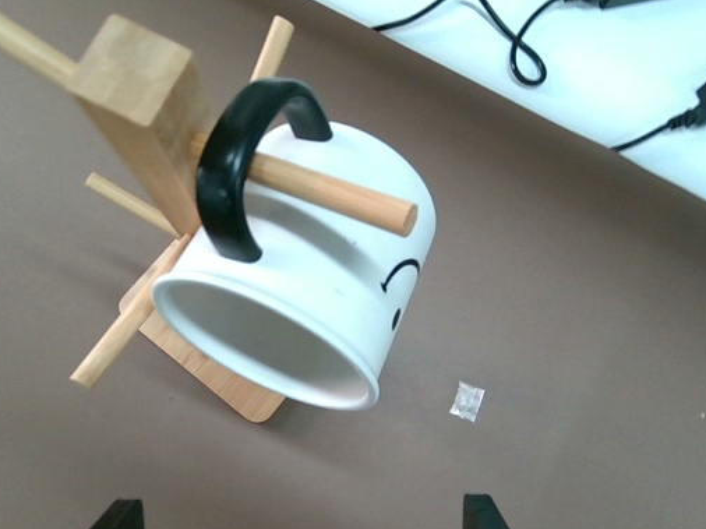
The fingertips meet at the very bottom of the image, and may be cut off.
the wooden block at 136,83 left or right of hand - Left
Cam view up-or-down from the gripper's centerline for the wooden block at 136,83 - Up
the wooden block at 136,83 distance from lens - 0.147 m
